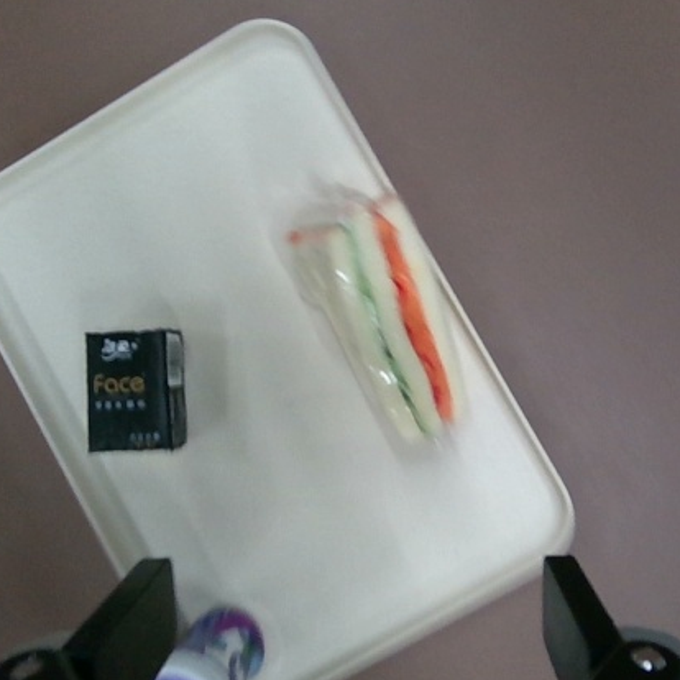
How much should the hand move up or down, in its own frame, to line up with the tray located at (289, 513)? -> down by 82 mm
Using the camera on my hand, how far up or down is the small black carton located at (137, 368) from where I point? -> up by 12 mm
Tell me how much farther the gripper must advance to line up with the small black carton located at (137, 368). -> 220 mm
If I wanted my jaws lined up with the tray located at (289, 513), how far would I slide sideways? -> left by 63 mm
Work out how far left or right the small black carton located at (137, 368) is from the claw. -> left by 150 mm
